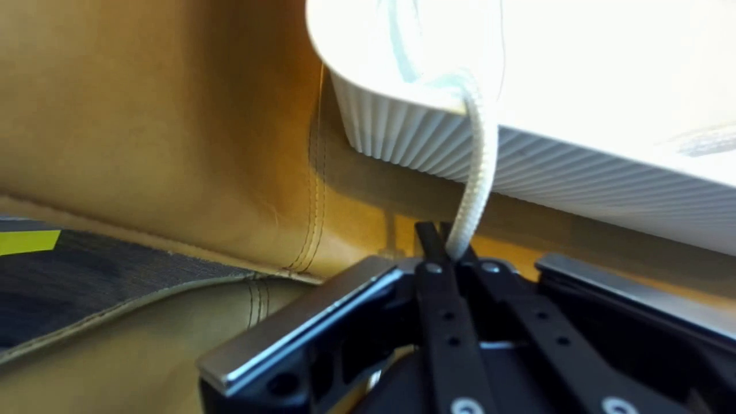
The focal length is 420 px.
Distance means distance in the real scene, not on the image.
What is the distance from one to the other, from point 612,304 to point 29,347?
17.2cm

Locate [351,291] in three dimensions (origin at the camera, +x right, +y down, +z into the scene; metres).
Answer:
(-0.004, 0.022, 0.112)

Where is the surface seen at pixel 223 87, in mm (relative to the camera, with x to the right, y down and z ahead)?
(-55, -46, 163)

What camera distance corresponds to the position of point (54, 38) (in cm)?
9.1

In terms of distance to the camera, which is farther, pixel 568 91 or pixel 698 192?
pixel 568 91

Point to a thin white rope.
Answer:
[480, 163]

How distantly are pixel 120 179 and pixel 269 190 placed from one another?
9.3cm

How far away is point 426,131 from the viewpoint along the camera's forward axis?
163 mm

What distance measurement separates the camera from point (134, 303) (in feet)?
0.59

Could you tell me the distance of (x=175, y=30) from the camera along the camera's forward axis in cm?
13.2

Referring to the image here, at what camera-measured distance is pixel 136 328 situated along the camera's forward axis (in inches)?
6.81

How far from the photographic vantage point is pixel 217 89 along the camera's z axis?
0.519ft

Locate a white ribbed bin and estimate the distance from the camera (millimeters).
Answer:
(396, 123), 161 millimeters

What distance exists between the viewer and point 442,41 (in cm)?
28.9

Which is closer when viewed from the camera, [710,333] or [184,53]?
[710,333]

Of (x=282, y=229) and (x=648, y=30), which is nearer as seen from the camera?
(x=282, y=229)

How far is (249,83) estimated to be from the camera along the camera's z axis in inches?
7.29

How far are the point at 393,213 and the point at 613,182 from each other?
0.452 feet

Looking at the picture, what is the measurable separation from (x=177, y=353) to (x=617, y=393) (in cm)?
18.2
